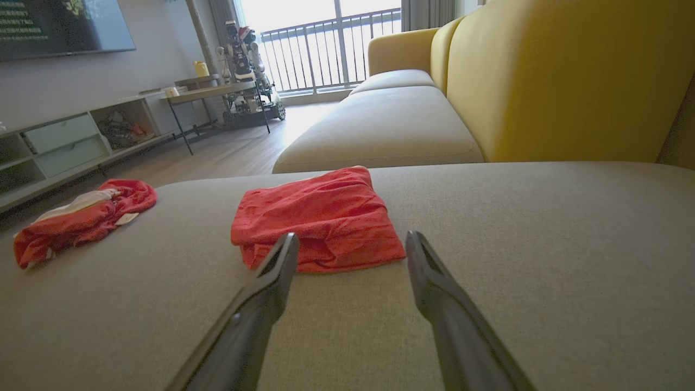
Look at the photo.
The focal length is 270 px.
i need the depth for the spot at pixel column 500, row 306
Answer in cm.
=> About 21.1 cm
how far away is the spot at pixel column 180, row 253 from the camera in this shot
Answer in cm.
=> About 32.9 cm
In this picture, how far from the camera is the spot at pixel column 374, row 294 (cm)?
=> About 23.7 cm
how much farther is the spot at pixel column 139, row 282 compared to the spot at pixel column 562, row 371
Answer in cm.
=> About 13.0 cm
how far away is the spot at pixel column 441, row 107 from the spot at pixel column 562, row 371
Answer in cm.
=> About 98.3 cm
Give an estimate of the distance between the spot at pixel column 139, row 282 and the spot at pixel column 500, row 306. Answer in cm.
=> About 36.8 cm
